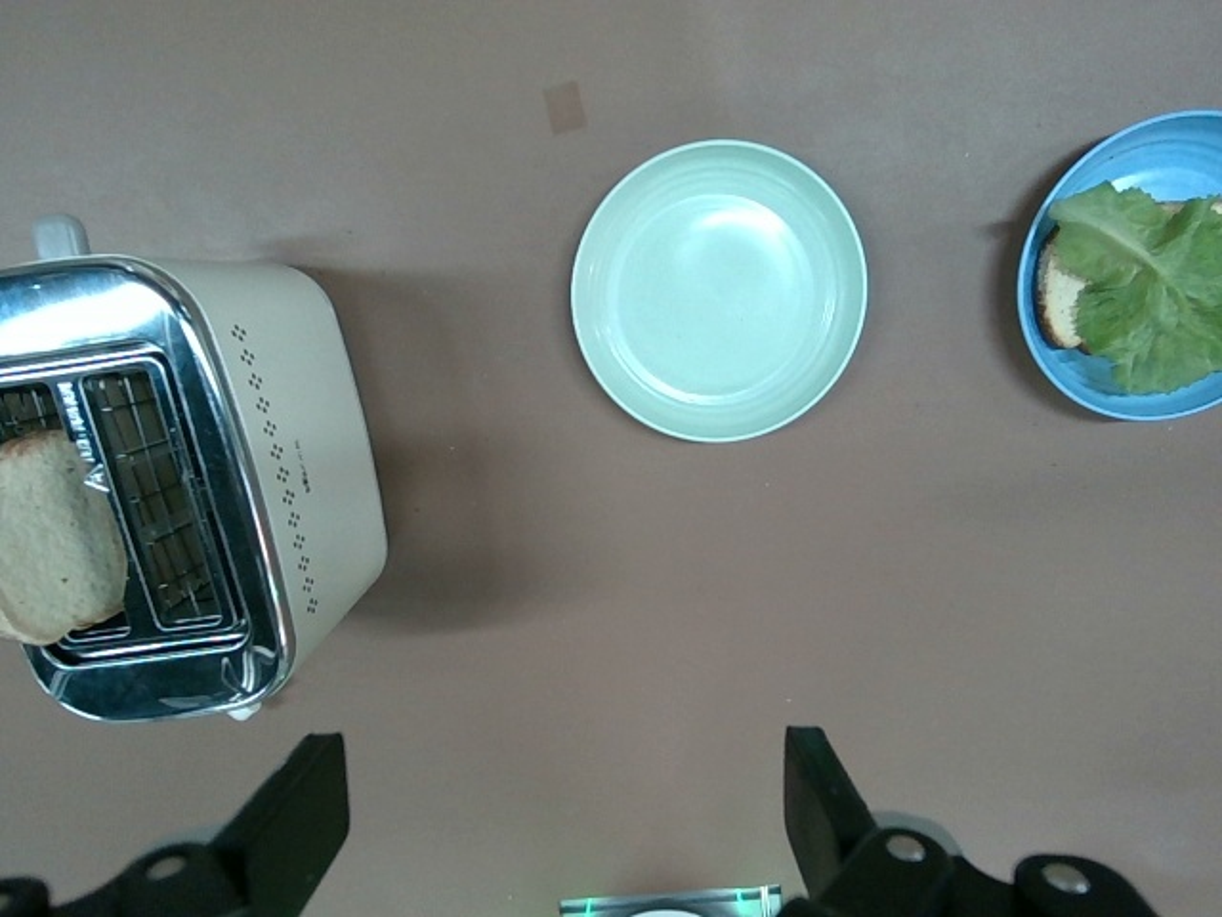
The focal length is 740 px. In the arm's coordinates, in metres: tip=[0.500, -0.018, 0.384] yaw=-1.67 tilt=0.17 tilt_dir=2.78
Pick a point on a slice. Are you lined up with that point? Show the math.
Slice: pixel (62, 539)
Going straight down, the gripper lands at: (626, 416)
Error right in the image ≈ -0.286 m
Error up in the image ≈ -0.025 m
Image right, in the arm's axes = (cos(yaw), sin(yaw)) = (cos(-1.67), sin(-1.67)) = (-0.099, -0.995)
Image up, in the arm's axes = (-sin(yaw), cos(yaw)) = (0.995, -0.099)
Move = error right * image right + error up * image up = -0.286 * (-0.099, -0.995) + (-0.025) * (0.995, -0.099) = (0.003, 0.287) m
Goal = tip + move = (0.500, -0.018) + (0.003, 0.287) = (0.503, 0.269) m
Distance to move = sqrt(0.003^2 + 0.287^2) = 0.287 m
Lined up (within 0.02 m)? 0.287 >= 0.02, so no
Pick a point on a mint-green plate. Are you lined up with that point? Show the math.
Mint-green plate: pixel (718, 272)
Going straight down, the gripper lands at: (626, 416)
Error right in the image ≈ 0.065 m
Error up in the image ≈ 0.101 m
Image right, in the arm's axes = (cos(yaw), sin(yaw)) = (cos(-1.67), sin(-1.67)) = (-0.099, -0.995)
Image up, in the arm's axes = (-sin(yaw), cos(yaw)) = (0.995, -0.099)
Move = error right * image right + error up * image up = 0.065 * (-0.099, -0.995) + 0.101 * (0.995, -0.099) = (0.094, -0.075) m
Goal = tip + move = (0.500, -0.018) + (0.094, -0.075) = (0.594, -0.093) m
Distance to move = sqrt(0.094^2 + (-0.075)^2) = 0.120 m
Lined up (within 0.02 m)? 0.120 >= 0.02, so no
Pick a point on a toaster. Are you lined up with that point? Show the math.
Toaster: pixel (197, 383)
Going straight down, the gripper lands at: (626, 416)
Error right in the image ≈ -0.204 m
Error up in the image ≈ 0.054 m
Image right, in the arm's axes = (cos(yaw), sin(yaw)) = (cos(-1.67), sin(-1.67)) = (-0.099, -0.995)
Image up, in the arm's axes = (-sin(yaw), cos(yaw)) = (0.995, -0.099)
Move = error right * image right + error up * image up = -0.204 * (-0.099, -0.995) + 0.054 * (0.995, -0.099) = (0.074, 0.198) m
Goal = tip + move = (0.500, -0.018) + (0.074, 0.198) = (0.574, 0.180) m
Distance to move = sqrt(0.074^2 + 0.198^2) = 0.211 m
Lined up (within 0.02 m)? 0.211 >= 0.02, so no
